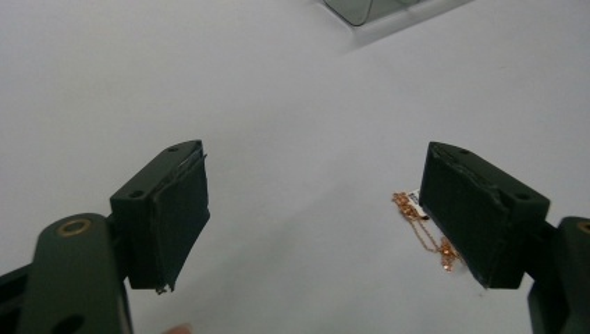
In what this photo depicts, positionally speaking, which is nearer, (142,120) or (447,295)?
(447,295)

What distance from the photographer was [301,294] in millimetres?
134

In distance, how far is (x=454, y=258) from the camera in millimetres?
148

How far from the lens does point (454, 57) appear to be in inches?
9.22

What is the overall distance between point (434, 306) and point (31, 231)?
19.0cm

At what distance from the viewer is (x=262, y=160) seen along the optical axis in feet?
0.562

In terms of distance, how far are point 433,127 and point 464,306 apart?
0.107 meters

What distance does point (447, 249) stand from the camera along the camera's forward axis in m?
0.150

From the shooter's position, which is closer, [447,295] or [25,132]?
[447,295]

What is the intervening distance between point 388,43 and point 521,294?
0.615 feet

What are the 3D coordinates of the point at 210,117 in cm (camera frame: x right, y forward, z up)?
(-5.2, 18.5, 3.0)

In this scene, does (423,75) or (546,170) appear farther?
(423,75)

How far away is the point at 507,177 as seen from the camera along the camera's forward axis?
0.266 ft

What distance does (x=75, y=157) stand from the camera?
6.42 inches

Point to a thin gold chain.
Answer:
[425, 233]

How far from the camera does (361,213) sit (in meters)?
0.158

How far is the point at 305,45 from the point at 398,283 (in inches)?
6.93

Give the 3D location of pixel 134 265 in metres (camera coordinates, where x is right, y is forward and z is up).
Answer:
(-0.040, 0.075, -0.025)
